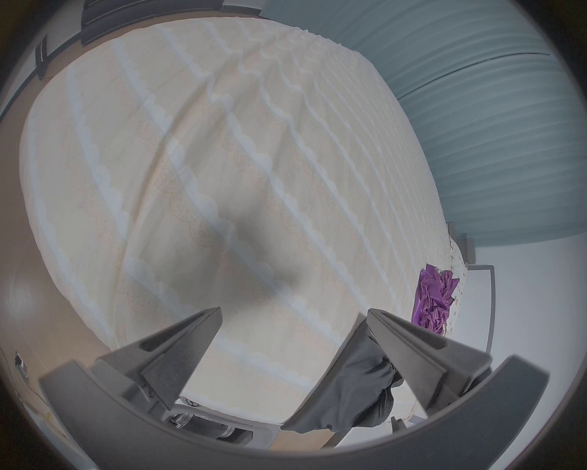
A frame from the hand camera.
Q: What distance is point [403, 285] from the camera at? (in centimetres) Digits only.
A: 34.4
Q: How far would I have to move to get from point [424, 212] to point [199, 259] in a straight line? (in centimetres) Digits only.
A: 75.9
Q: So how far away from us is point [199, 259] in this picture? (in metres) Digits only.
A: 0.122
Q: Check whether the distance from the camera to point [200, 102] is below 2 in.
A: No
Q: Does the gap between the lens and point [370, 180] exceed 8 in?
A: Yes
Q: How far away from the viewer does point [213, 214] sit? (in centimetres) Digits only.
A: 13.1
